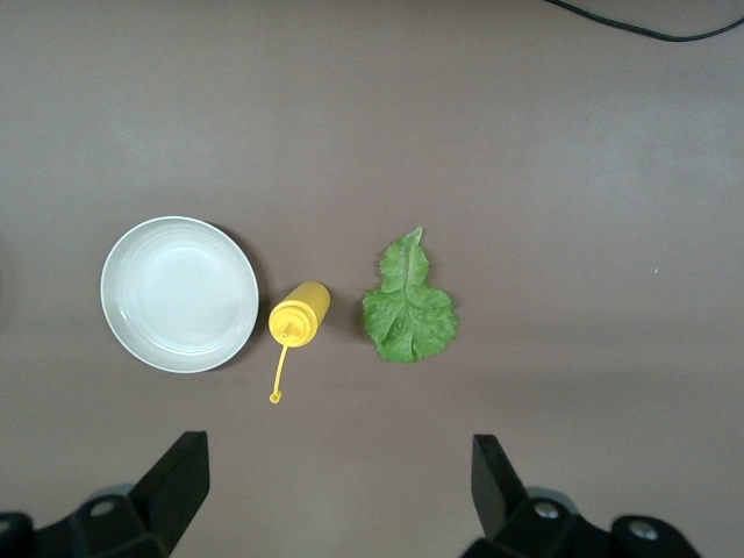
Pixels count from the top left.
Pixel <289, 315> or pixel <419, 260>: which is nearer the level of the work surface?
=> pixel <419, 260>
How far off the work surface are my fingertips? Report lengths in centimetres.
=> 41.4 centimeters
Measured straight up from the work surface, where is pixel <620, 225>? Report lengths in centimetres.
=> 0.0 centimeters
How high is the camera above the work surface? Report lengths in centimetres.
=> 56.7 centimeters
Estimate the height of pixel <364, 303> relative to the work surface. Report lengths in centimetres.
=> 1.7 centimeters
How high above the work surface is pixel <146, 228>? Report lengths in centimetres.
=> 2.0 centimeters
